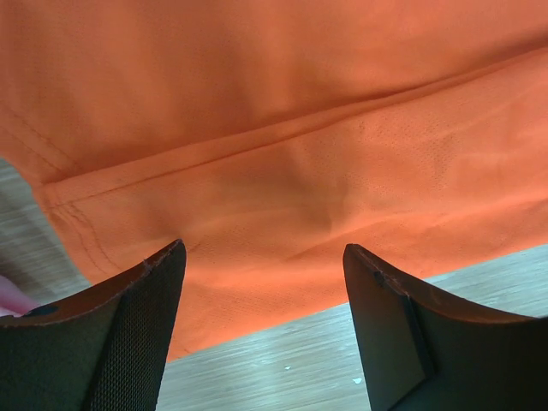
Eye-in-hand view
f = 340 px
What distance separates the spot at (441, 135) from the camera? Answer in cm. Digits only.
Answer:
14.9
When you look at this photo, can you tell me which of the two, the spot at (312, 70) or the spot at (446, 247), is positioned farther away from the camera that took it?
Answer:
spot at (446, 247)
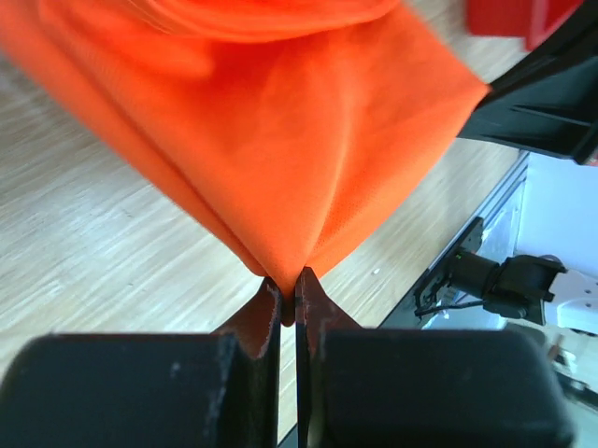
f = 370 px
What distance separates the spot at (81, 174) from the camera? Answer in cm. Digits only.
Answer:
18.9
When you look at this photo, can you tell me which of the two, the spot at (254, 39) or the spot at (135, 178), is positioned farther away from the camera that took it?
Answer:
spot at (135, 178)
